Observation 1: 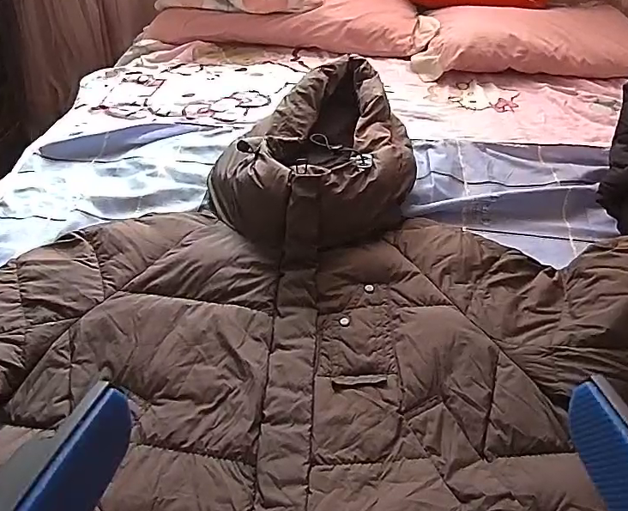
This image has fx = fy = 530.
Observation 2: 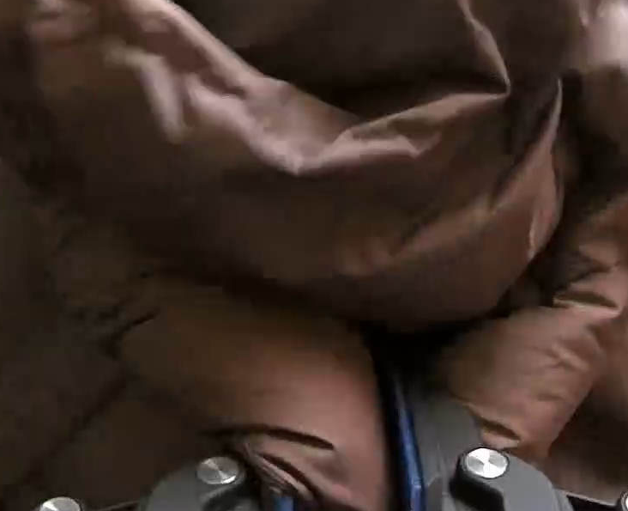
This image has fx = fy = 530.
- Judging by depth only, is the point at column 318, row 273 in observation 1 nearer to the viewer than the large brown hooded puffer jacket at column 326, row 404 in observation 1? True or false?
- False.
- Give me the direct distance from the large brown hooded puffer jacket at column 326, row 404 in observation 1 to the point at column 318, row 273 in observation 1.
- 16.3 centimeters.
